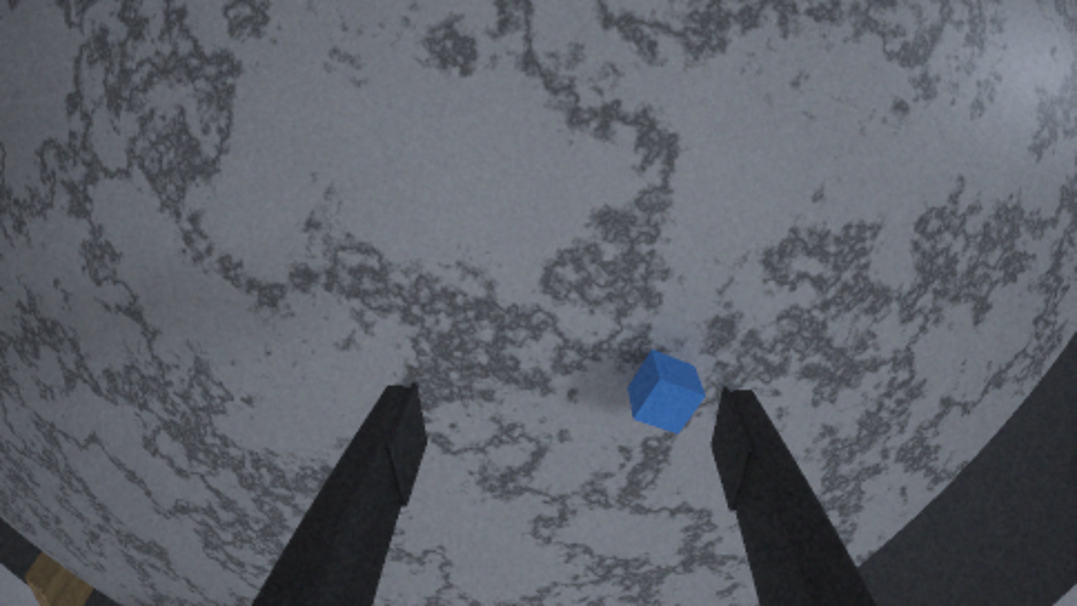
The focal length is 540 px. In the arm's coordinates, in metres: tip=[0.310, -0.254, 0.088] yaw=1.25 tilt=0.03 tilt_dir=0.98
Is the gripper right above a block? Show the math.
Block: at (664, 393)
Where the gripper would land: (565, 253)
Offset right in the picture ~ 0.037 m
Offset up in the picture ~ -0.049 m
Picture right, in the arm's axes = (cos(yaw), sin(yaw)) = (cos(1.25), sin(1.25)) = (0.315, 0.949)
Picture up, in the arm's axes = (-sin(yaw), cos(yaw)) = (-0.949, 0.315)
Move = offset right * picture right + offset up * picture up = 0.037 * (0.315, 0.949) + (-0.049) * (-0.949, 0.315) = (0.058, 0.020) m
New position = tip + move = (0.310, -0.254) + (0.058, 0.020) = (0.368, -0.234) m
Distance to move = sqrt(0.058**2 + 0.020**2) = 0.061 m
Lined up (within 0.02 m)? 0.061 >= 0.02, so no
